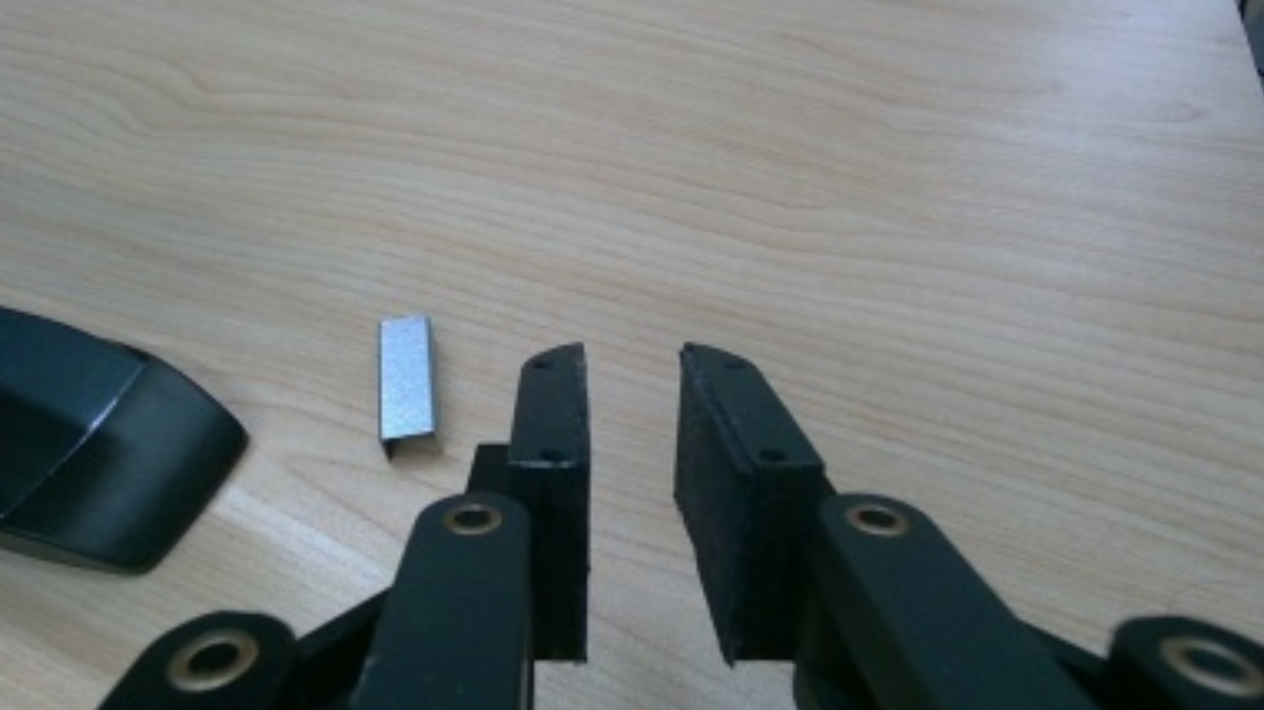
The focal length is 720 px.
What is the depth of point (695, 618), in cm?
14.2
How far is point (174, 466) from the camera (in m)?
0.157
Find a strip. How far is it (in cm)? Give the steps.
Pixel: (406, 379)
Edges: (379, 383), (432, 383)
Span in the image = 432 - 379 = 53 px
True span ~ 1.2 cm
Depth = focal length * true span / span in the image = 720 * 1.2 / 53 = 16.3 cm
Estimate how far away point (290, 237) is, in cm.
21.2
